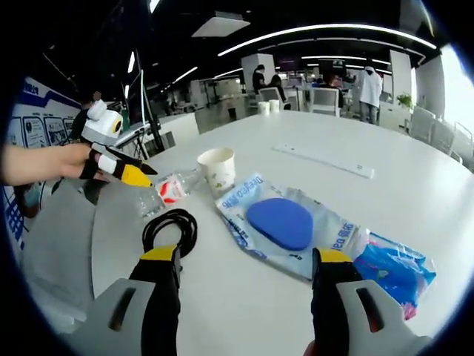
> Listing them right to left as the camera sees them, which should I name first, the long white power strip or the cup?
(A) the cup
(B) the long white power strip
(B)
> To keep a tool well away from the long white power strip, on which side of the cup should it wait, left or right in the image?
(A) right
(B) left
(B)
